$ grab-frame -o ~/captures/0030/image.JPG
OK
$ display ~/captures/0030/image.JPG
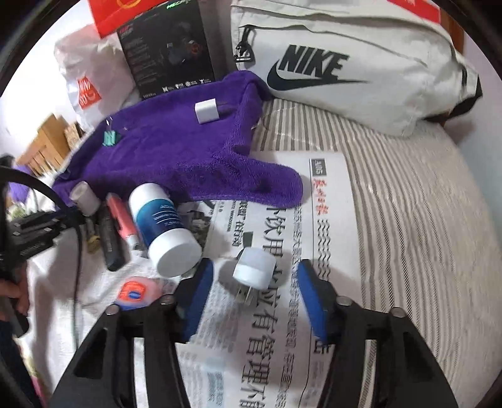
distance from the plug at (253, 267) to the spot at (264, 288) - 0.6 inches
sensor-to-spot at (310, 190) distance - 6.0 inches
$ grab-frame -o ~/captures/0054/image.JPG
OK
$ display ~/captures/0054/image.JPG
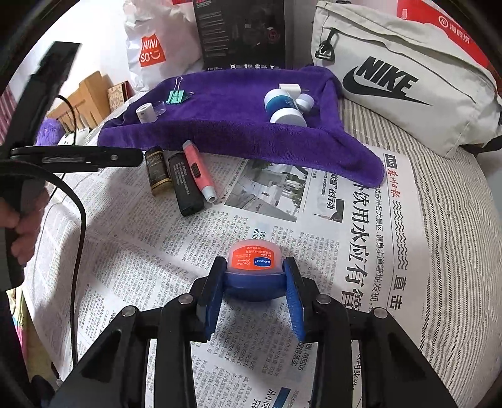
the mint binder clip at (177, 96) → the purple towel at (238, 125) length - 8.4 inches
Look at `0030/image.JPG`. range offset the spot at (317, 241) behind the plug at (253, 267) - 0.9 inches
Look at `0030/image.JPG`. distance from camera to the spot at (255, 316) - 4.3 inches
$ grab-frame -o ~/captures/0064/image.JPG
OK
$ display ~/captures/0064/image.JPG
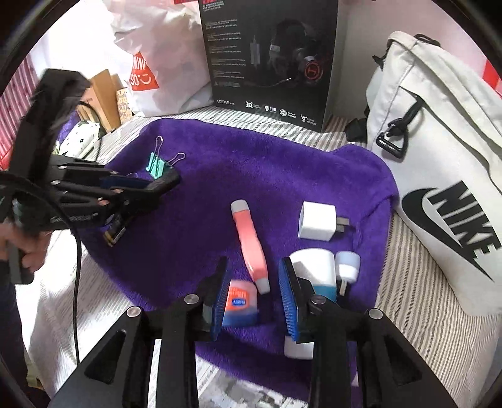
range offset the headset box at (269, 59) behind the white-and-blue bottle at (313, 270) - 3.5 inches
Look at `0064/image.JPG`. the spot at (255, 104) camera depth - 11.2 inches
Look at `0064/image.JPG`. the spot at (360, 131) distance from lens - 9.8 inches
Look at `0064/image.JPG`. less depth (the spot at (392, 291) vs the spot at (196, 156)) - the spot at (392, 291)
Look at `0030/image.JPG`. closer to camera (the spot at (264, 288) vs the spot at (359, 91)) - the spot at (264, 288)
